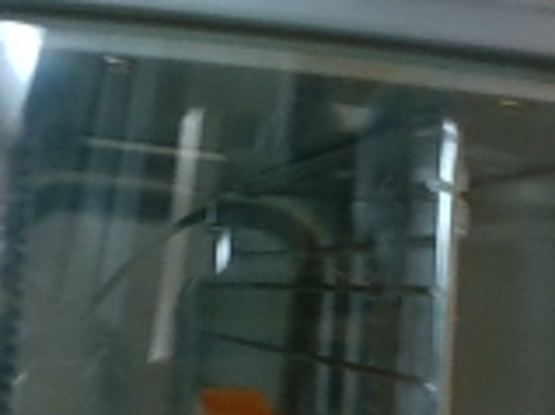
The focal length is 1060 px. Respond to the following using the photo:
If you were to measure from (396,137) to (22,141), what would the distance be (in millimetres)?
80

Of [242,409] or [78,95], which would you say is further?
[242,409]

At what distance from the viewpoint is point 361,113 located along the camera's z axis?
22.5 cm

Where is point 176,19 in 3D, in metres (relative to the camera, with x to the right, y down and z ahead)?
(-0.019, -0.036, 0.201)

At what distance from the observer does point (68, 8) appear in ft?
0.653

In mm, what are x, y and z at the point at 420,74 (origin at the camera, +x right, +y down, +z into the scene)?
(28, -26, 209)

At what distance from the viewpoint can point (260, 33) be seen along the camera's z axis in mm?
202

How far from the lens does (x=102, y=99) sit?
21.9 centimetres

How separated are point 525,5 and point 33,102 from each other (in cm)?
9.8

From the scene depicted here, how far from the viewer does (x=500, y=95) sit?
0.695 feet

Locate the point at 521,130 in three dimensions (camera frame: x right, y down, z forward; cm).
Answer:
(5.0, -1.6, 22.1)

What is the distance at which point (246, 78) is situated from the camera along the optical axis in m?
0.211

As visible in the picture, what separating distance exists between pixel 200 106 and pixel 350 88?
0.034 metres

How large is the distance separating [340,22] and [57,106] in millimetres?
60

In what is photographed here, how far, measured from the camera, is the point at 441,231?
222mm

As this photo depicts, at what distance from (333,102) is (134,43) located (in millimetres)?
44

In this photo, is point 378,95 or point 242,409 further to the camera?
point 242,409

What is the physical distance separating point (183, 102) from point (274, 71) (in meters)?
0.027

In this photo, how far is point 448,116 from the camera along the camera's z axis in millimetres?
218

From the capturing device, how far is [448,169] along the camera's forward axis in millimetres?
219
